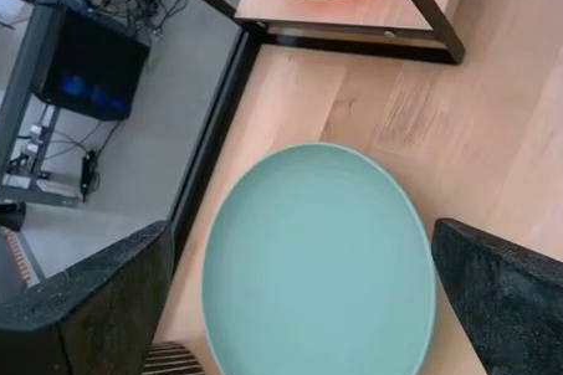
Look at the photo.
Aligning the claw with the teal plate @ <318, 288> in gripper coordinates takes 27 millimeters right and 127 millimeters down.
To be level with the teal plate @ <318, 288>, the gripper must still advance 155 millimeters.
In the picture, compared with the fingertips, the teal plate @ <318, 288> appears lower.
